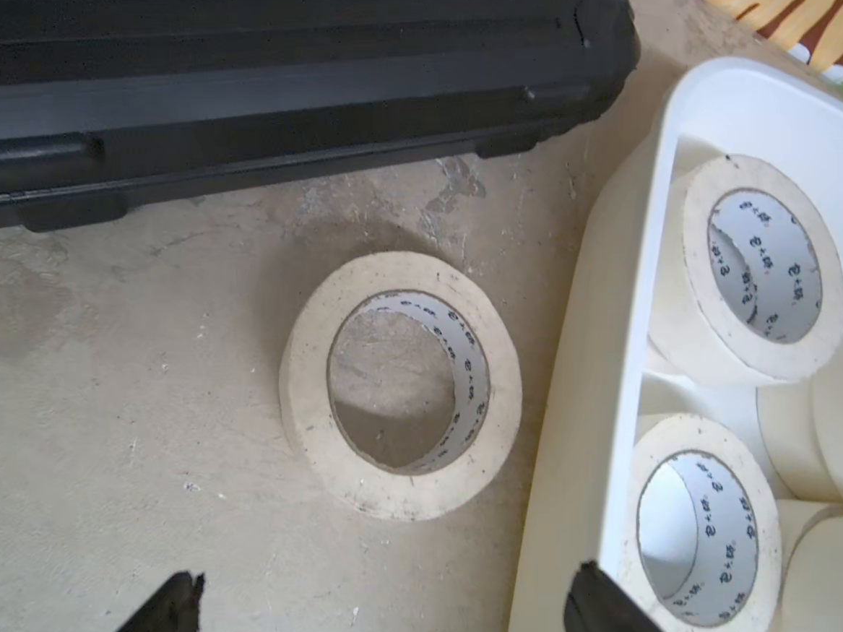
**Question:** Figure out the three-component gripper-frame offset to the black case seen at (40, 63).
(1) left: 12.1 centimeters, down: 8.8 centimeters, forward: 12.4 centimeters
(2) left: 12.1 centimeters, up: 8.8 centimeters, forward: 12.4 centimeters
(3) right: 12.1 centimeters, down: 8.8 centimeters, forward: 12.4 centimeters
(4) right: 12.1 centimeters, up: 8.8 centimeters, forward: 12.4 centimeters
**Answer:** (2)

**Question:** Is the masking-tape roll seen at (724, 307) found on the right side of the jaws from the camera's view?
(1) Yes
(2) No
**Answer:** (1)

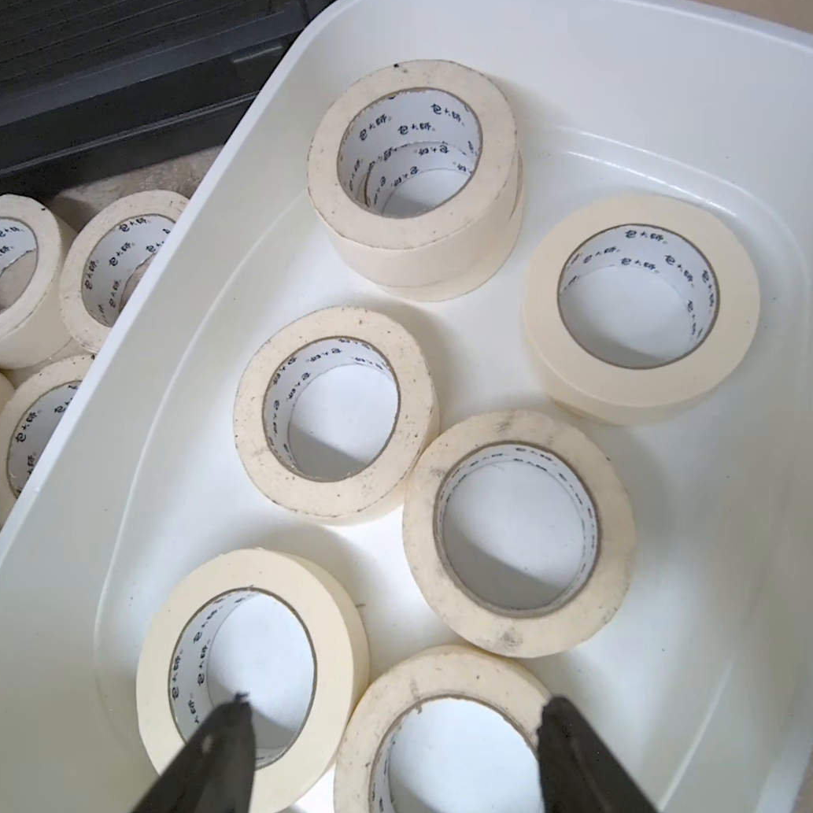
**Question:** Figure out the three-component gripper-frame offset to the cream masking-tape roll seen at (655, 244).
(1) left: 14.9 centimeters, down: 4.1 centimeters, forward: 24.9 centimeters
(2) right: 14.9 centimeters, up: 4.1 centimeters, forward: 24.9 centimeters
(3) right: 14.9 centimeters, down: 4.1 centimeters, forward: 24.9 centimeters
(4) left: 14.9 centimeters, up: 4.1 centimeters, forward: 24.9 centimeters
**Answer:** (2)

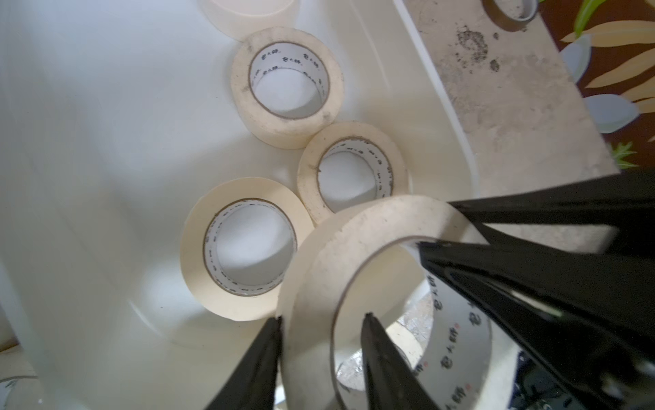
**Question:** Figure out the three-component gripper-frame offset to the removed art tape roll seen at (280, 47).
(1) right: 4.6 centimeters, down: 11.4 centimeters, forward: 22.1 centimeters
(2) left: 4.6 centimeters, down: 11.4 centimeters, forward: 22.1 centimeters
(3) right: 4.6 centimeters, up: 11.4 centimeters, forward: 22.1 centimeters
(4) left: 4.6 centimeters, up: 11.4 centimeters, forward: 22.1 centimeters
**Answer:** (4)

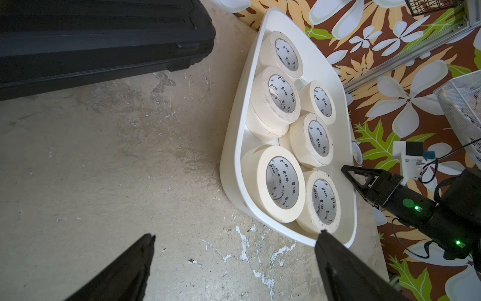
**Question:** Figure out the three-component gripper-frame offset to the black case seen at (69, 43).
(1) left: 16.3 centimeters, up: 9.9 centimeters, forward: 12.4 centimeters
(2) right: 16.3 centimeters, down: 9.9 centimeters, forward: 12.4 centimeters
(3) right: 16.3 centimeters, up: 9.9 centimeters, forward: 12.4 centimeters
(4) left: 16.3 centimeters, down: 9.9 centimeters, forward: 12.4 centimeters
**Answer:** (1)

